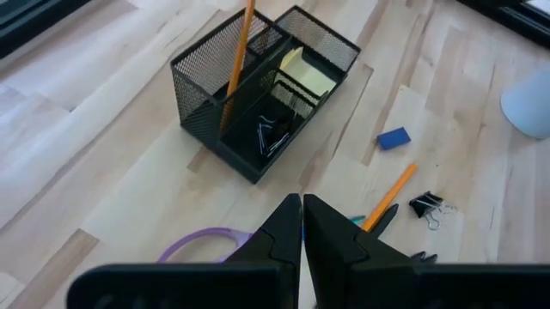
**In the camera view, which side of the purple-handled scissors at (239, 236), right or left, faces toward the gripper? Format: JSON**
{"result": "right"}

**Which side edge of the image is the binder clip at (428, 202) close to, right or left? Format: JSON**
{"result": "right"}

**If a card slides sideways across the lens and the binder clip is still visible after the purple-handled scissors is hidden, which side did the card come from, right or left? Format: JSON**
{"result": "left"}

